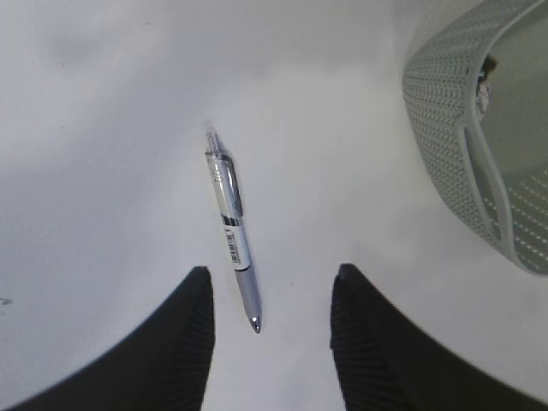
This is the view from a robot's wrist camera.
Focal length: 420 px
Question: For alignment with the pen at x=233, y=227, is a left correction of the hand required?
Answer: yes

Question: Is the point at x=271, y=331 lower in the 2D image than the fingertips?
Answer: yes

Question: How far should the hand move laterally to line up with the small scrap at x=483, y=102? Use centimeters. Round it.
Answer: 15 centimeters right

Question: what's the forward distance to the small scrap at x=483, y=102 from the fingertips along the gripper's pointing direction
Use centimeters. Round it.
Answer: 18 centimeters

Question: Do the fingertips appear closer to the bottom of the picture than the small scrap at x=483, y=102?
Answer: yes

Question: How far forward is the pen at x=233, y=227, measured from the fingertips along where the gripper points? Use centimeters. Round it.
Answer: 14 centimeters

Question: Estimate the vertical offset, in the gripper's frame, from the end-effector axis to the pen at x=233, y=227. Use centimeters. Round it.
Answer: 6 centimeters down

